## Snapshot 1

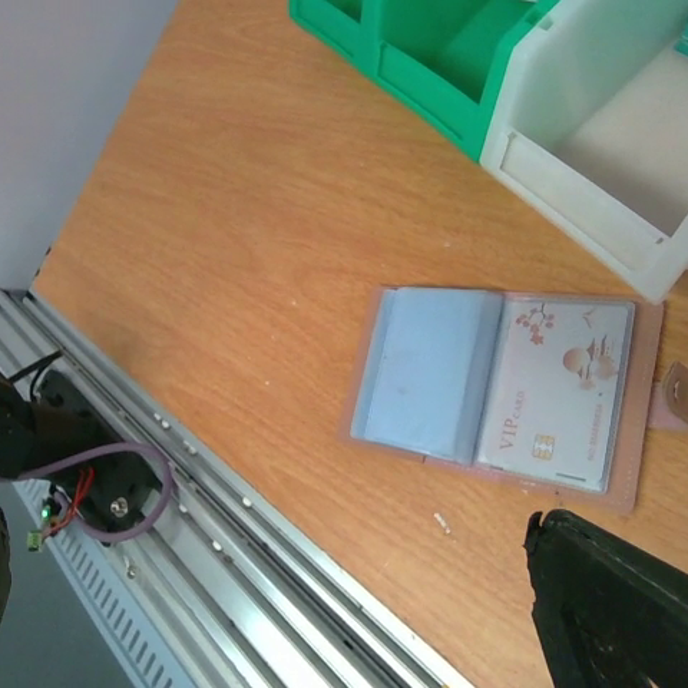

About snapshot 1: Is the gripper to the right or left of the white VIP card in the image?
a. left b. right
a. left

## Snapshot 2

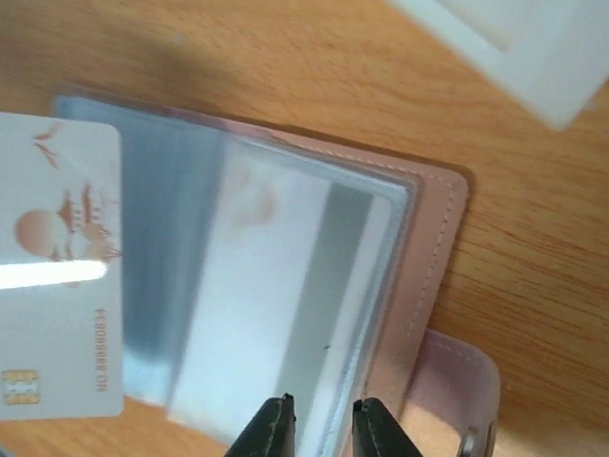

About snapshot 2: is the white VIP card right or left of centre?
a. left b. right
a. left

